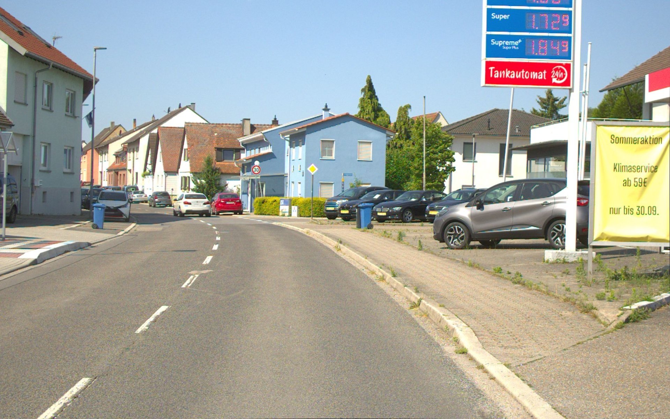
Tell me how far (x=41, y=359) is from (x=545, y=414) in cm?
467

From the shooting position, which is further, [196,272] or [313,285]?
[196,272]

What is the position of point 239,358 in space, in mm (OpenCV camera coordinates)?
(-834, 1361, 10696)

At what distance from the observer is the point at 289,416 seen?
26.5ft

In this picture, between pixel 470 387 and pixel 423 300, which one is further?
pixel 423 300

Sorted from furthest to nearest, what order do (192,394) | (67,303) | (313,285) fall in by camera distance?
(313,285) > (67,303) > (192,394)

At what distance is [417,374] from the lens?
32.2 ft

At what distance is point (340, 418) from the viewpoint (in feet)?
26.0

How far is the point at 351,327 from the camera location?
13172 mm

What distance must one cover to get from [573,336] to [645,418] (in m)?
4.06

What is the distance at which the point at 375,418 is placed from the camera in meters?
7.94

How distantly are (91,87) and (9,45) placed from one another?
40.5ft

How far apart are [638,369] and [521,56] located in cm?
1217

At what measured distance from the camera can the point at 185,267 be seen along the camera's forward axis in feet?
73.6

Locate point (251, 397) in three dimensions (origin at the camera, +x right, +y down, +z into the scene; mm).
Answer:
(-595, 1391, 8695)

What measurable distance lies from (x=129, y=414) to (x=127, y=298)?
8410mm

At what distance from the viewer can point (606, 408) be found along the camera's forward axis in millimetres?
8305

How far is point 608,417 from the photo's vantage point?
8.05m

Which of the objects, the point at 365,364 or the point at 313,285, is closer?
the point at 365,364

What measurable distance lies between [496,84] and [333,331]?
382 inches

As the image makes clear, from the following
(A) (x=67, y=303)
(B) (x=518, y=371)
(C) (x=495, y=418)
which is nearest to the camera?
(C) (x=495, y=418)

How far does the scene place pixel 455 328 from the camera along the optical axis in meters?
12.5

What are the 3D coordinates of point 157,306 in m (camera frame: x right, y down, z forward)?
(-2.24, 1.28, 15.25)
